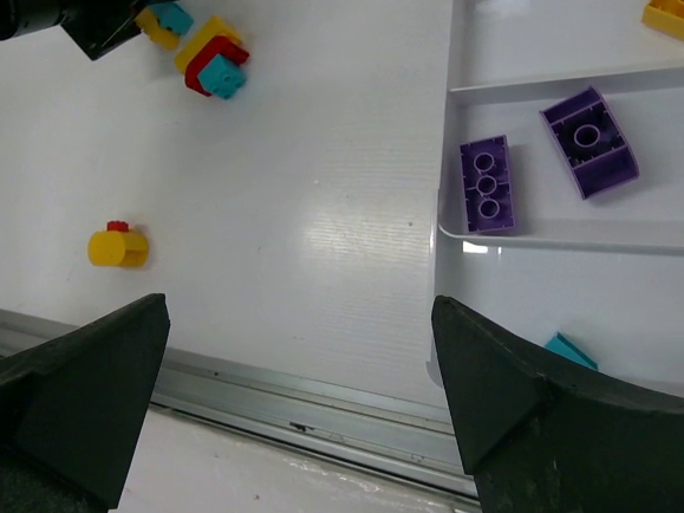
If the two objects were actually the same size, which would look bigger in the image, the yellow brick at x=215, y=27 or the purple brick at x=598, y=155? the purple brick
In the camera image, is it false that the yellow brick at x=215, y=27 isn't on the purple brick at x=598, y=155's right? no
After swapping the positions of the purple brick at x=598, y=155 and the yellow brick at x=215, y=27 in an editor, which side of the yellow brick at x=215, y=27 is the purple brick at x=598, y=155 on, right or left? left
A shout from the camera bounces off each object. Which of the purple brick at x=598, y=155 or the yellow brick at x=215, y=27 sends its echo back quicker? the purple brick
